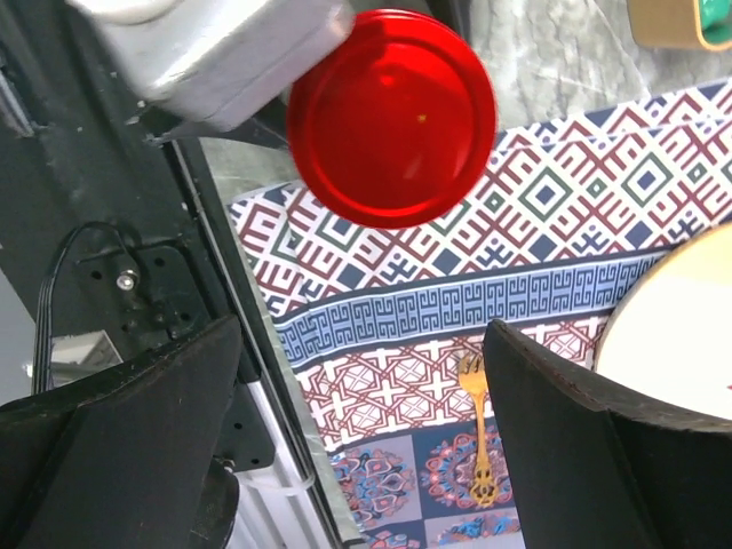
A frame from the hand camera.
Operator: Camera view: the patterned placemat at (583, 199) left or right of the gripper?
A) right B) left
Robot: A
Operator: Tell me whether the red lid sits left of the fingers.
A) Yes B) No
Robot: B
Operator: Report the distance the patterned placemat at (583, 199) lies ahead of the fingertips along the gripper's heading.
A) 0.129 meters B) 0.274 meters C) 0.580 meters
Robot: A
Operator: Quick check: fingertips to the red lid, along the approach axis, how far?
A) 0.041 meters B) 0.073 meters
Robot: A
